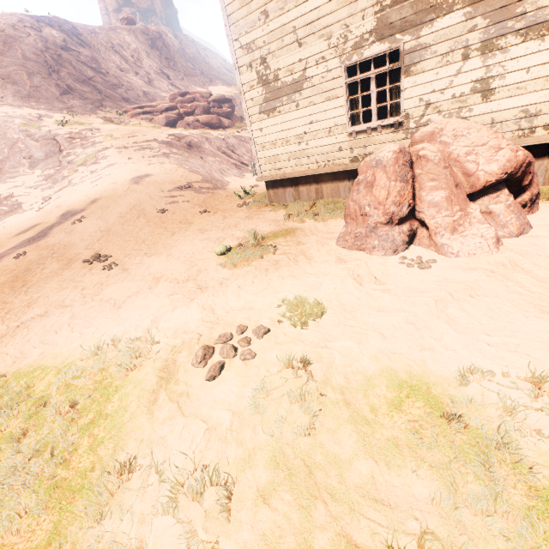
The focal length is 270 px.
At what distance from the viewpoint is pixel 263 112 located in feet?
27.9

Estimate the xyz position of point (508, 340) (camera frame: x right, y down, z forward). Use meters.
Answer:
(2.15, 0.60, 2.53)

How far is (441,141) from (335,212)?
9.17 feet

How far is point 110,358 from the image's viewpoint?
11.2 feet

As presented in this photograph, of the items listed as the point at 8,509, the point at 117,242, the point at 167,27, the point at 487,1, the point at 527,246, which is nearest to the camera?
the point at 8,509

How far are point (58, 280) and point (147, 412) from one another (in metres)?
6.09

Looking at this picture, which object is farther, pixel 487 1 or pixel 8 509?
pixel 487 1

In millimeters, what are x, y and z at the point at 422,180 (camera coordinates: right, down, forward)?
(2417, -1534, 4484)

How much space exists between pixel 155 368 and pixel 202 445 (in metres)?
1.30

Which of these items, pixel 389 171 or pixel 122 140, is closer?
pixel 389 171

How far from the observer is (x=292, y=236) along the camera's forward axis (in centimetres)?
644

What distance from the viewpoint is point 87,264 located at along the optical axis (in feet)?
25.2

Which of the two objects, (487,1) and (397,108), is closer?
(487,1)

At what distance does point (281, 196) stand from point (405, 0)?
217 inches

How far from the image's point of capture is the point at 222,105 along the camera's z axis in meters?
36.1

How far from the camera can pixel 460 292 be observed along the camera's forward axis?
3.29m

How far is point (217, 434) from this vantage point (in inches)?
89.7

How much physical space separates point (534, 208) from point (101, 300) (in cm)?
815

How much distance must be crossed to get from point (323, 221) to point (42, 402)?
6090 mm

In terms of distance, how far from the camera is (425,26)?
570cm

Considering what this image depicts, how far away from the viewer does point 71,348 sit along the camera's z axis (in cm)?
398

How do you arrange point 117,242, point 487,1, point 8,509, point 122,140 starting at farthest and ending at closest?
point 122,140
point 117,242
point 487,1
point 8,509

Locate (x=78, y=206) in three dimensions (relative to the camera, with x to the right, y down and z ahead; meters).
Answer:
(-9.72, -3.38, 13.62)
